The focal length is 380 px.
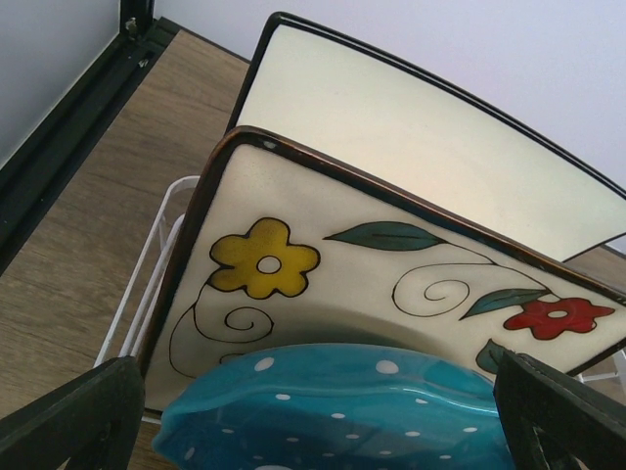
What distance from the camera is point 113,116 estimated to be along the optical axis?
380mm

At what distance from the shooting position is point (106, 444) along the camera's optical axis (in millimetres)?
81

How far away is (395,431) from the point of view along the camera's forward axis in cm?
15.5

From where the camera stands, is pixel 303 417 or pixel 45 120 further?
pixel 45 120

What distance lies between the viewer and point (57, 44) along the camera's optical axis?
35.1 cm

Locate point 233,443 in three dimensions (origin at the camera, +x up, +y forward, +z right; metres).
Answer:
(-0.088, 0.163, -0.036)

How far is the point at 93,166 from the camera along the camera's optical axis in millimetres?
330

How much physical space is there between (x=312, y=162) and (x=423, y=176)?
96mm

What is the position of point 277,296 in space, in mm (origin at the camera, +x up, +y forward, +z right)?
(-27, 178, -18)

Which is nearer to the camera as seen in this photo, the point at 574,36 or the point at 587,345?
the point at 587,345

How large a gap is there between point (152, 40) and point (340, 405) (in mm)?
482

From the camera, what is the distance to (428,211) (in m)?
0.14

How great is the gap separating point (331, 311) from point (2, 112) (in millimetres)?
321

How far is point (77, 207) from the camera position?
30.8cm

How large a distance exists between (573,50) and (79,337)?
0.58m

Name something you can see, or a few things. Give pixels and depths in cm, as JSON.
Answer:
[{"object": "flowered plate", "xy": [391, 284], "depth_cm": 17.5}, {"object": "teal plate", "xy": [333, 401], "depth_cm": 14.6}]

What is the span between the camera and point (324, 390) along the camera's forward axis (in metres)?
0.14

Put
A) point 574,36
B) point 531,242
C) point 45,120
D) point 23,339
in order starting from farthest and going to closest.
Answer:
point 574,36, point 45,120, point 23,339, point 531,242
